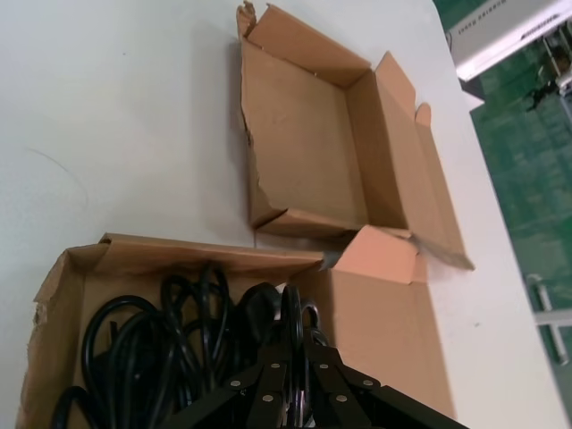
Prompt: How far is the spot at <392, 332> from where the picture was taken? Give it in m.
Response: 0.349 m

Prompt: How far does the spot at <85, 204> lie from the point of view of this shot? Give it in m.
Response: 0.253 m

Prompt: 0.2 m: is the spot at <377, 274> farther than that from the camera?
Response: Yes

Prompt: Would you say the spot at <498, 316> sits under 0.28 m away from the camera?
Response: No

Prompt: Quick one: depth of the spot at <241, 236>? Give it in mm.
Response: 322 mm

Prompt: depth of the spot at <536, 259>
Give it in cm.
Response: 264.6 cm

